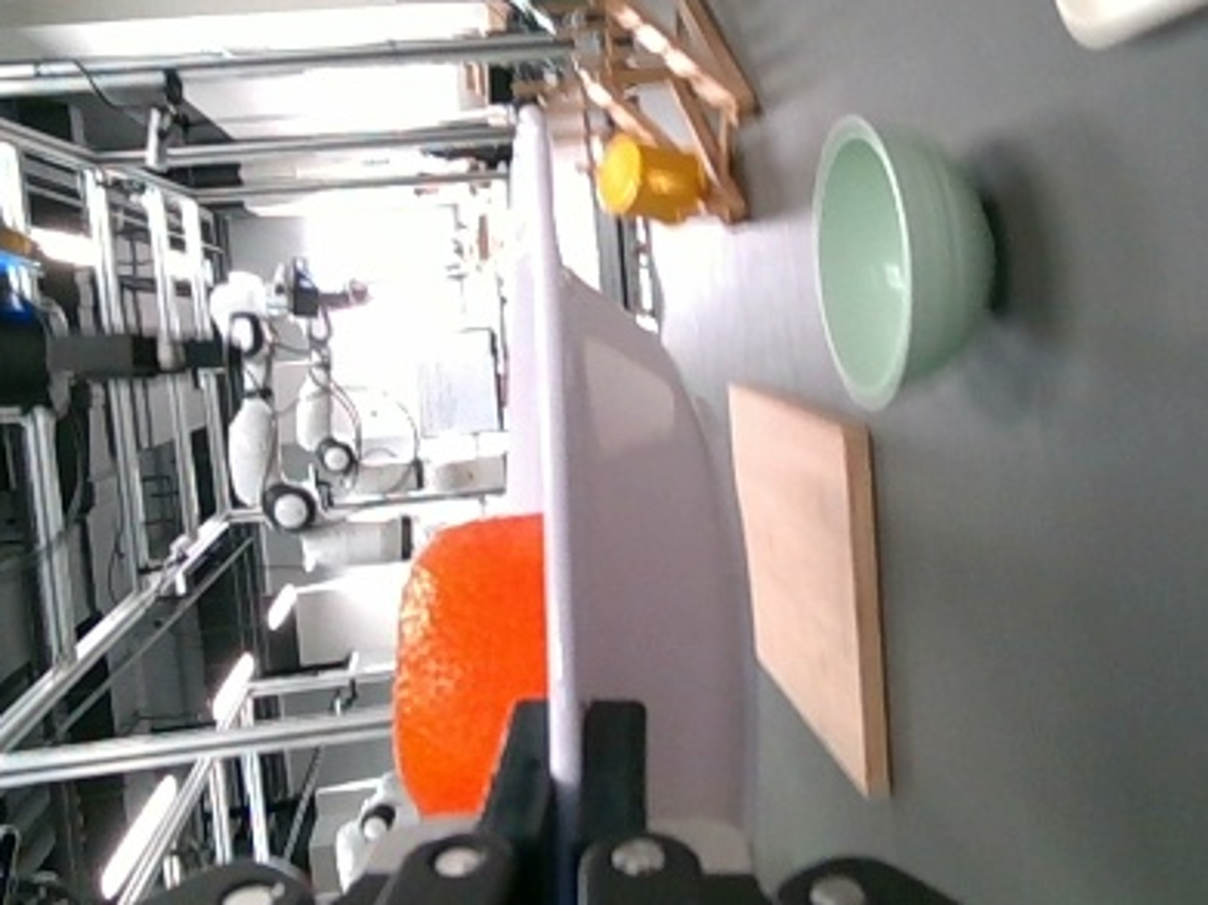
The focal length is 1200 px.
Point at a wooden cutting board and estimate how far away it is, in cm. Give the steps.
Location: (798, 461)
Edge pixels: (798, 407), (822, 743)
Apparent span = sqrt((822 - 798)^2 + (743 - 407)^2) = 337 px
Real span ≈ 24.6 cm
Distance = focal length * real span / apparent span = 1200 * 24.6 / 337 = 87.6 cm
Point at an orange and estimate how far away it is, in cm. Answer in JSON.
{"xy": [471, 622], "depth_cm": 20.8}
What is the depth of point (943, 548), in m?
0.64
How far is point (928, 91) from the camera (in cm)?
60.7
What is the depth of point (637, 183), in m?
1.00
